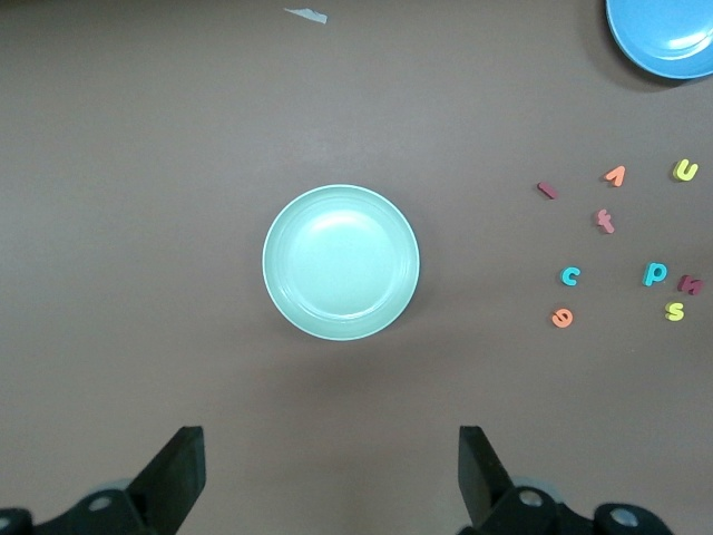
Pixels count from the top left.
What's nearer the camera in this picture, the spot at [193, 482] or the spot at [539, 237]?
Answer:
the spot at [193, 482]
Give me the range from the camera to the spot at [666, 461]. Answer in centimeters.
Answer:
approximately 60.5 cm
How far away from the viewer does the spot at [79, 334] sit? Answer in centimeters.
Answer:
approximately 57.8 cm
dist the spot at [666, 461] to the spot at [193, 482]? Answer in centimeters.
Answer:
approximately 70.3 cm
